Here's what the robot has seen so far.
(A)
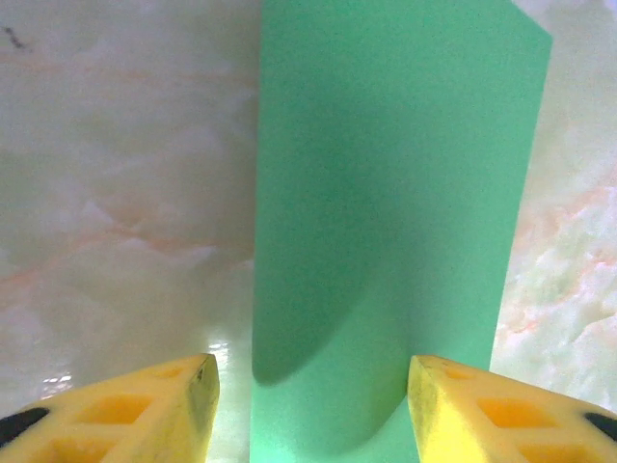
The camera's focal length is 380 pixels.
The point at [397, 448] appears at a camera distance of 127 millimetres.
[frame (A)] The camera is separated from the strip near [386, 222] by 110 millimetres.
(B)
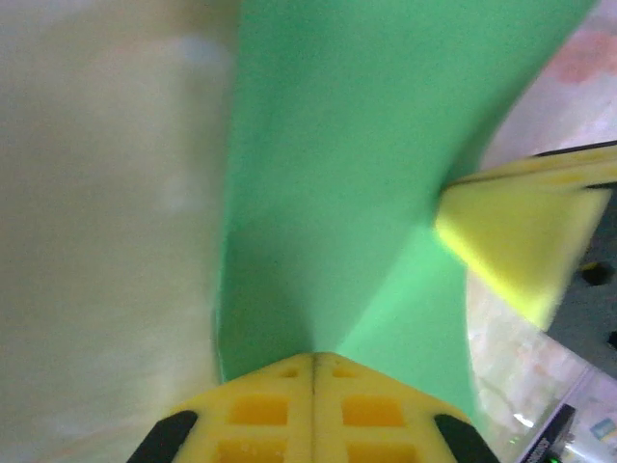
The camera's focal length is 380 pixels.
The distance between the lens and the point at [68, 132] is 48 millimetres.
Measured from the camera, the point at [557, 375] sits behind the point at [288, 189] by 258 millimetres.
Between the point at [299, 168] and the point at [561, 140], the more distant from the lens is the point at [561, 140].
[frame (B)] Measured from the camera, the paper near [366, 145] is 87 millimetres away.
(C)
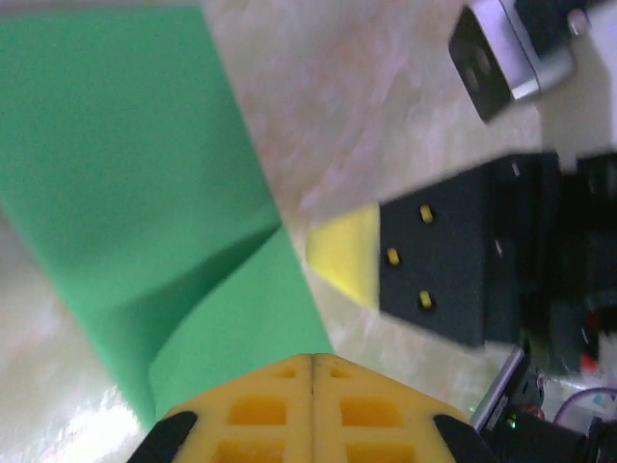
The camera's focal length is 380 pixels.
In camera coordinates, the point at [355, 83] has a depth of 224 millimetres.
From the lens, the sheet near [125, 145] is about 140 millimetres away.
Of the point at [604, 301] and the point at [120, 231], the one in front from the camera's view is the point at [604, 301].
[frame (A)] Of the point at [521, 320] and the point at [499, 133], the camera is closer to the point at [499, 133].
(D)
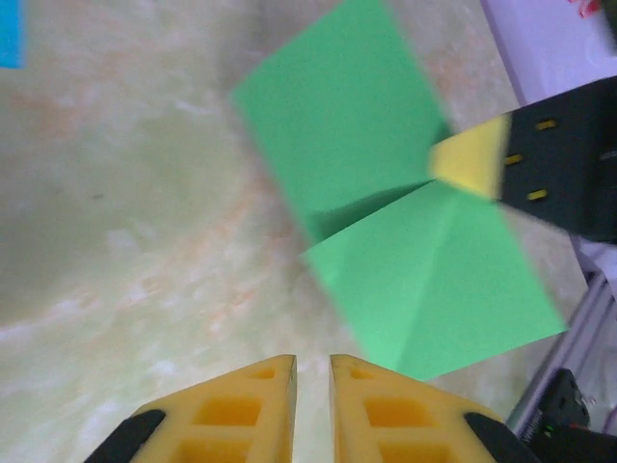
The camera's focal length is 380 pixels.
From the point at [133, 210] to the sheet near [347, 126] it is 120 millimetres.
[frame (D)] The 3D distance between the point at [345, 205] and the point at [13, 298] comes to 159 millimetres.
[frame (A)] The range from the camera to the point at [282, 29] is 90 millimetres.
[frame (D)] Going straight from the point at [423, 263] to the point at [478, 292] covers 29 millimetres.
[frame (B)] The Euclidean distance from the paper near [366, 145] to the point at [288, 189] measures 23 millimetres.
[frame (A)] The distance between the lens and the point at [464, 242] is 123 millimetres.
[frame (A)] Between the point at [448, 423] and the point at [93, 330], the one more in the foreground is the point at [448, 423].
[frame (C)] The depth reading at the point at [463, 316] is 118 millimetres.
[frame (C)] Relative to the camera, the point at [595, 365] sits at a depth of 106 millimetres.
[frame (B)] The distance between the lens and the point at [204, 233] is 65 millimetres.
